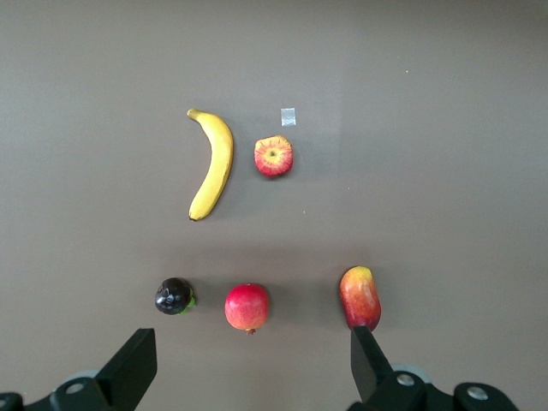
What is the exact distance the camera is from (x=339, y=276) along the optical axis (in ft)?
1.985

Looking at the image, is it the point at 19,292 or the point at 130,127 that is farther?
the point at 19,292

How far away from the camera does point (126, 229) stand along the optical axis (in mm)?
604

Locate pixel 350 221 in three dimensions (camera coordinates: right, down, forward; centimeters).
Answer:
(13.2, 2.2, 59.2)

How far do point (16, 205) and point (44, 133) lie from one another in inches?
5.66

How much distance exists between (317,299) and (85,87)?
1.830ft

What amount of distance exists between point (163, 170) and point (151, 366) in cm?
48.5

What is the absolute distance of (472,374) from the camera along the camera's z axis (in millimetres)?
622

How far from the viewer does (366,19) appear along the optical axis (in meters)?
0.547

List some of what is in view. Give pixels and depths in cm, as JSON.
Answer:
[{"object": "small dark fruit", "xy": [175, 295], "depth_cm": 54.7}, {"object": "long yellow banana", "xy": [214, 163], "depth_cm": 55.2}, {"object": "red pomegranate", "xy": [247, 306], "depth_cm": 54.4}, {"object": "apple", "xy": [274, 156], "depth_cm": 54.0}, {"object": "red-yellow mango", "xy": [360, 297], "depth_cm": 55.4}]

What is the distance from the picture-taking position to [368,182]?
0.582 m

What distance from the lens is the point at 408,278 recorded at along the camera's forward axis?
1.976 feet

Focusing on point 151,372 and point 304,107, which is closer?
point 151,372

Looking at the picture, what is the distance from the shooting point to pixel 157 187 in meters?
0.593

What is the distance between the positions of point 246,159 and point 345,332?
14.48 inches

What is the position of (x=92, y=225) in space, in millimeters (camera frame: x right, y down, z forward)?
(-339, 30, 605)

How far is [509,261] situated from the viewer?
1.945ft

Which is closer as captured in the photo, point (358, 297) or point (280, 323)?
point (358, 297)
